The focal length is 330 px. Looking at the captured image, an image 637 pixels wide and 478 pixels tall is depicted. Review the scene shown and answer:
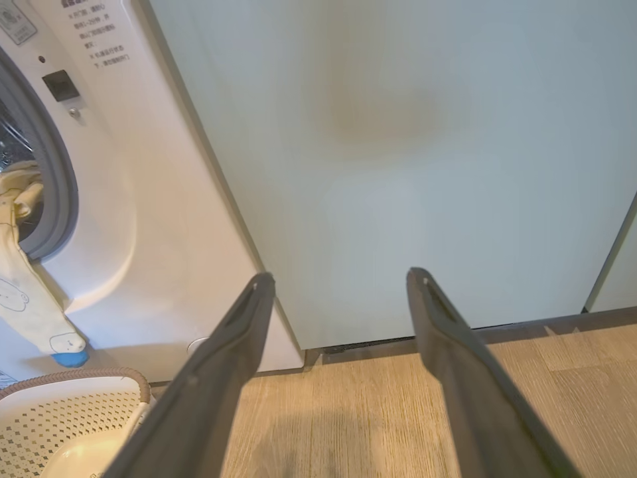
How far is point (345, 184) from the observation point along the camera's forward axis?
307mm

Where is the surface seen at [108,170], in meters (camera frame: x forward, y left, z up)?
(0.325, 0.205, 0.067)

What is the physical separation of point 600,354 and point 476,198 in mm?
387

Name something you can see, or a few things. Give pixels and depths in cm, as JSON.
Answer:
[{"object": "washing machine", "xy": [137, 200], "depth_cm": 32.5}, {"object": "basket", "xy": [38, 411], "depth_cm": 49.9}, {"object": "clothes", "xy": [11, 285], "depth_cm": 41.2}]

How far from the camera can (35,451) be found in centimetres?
50.8

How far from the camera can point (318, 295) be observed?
0.408m

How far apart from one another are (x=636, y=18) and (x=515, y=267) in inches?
10.15

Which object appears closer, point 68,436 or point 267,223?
point 267,223

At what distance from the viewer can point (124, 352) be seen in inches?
19.86

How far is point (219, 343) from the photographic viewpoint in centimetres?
7.9

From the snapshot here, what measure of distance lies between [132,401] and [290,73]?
1.640 feet

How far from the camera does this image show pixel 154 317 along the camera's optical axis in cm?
44.4

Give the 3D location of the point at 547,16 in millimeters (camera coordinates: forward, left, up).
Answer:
(213, -164, 161)

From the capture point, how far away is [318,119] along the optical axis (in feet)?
0.880

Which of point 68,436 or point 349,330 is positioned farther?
point 68,436

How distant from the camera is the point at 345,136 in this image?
0.276m

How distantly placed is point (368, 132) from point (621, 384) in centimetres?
51.9
